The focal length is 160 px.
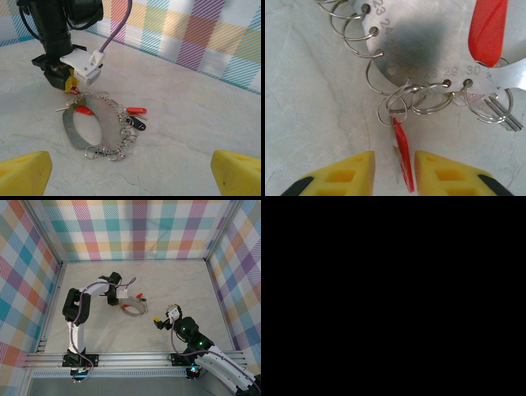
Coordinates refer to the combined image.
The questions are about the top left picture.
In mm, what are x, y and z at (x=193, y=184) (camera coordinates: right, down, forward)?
(108, 143, 266)

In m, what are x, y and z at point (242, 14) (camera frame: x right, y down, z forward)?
(0.334, -0.246, 0.467)

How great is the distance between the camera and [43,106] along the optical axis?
0.37m

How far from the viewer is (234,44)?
50.9 centimetres

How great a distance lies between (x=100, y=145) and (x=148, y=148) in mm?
92

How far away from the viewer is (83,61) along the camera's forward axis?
1.027 ft

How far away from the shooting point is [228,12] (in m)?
0.48

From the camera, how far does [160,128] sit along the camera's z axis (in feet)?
1.16

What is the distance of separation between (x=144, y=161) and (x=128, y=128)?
81mm

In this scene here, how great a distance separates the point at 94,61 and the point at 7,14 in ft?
1.93

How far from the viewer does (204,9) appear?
1.684ft

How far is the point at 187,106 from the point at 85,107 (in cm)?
26.1

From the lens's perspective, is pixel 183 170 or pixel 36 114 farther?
pixel 36 114

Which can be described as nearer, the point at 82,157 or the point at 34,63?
the point at 82,157

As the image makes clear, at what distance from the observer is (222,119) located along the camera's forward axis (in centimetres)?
39.5

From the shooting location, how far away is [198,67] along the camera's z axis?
60.6 cm

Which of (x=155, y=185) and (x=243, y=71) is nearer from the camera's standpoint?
(x=155, y=185)
